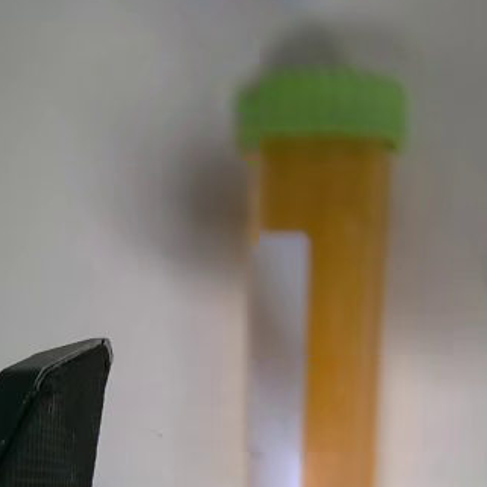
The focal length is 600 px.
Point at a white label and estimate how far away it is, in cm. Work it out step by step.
Pixel: (281, 254)
Opposite edges: (249, 375), (305, 377)
Size in pixels = sqrt((305 - 249)^2 + (377 - 375)^2) = 56 px
True size ≈ 1.2 cm
Distance = focal length * true size / size in pixels = 600 * 1.2 / 56 = 12.9 cm
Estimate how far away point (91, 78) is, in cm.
14.3
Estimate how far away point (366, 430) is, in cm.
12.8
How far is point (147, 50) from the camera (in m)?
0.139
